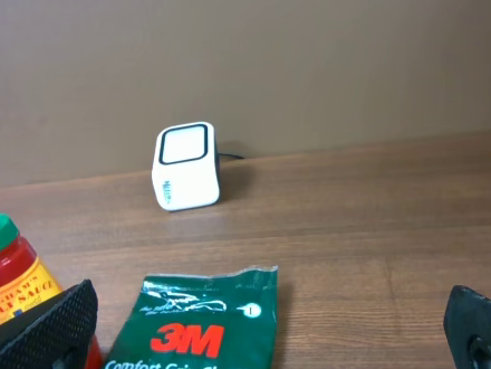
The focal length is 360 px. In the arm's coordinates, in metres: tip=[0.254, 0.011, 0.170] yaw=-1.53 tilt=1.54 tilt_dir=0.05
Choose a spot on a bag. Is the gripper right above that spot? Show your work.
Bag: at (201, 323)
Spot straight below the gripper: below the picture
Gap right in the picture ≈ -0.086 m
Gap up in the picture ≈ 0.148 m
Picture right, in the arm's axes = (cos(yaw), sin(yaw)) = (cos(-1.53), sin(-1.53)) = (0.041, -0.999)
Picture up, in the arm's axes = (-sin(yaw), cos(yaw)) = (0.999, 0.041)
Move = gap right × picture right + gap up × picture up = -0.086 × (0.041, -0.999) + 0.148 × (0.999, 0.041) = (0.144, 0.092) m
Target = tip + move = (0.254, 0.011) + (0.144, 0.092) = (0.398, 0.103) m
Distance to move = √(0.144² + 0.092²) = 0.171 m
Lined up (within 0.02 m)? 0.171 ≥ 0.02, so no
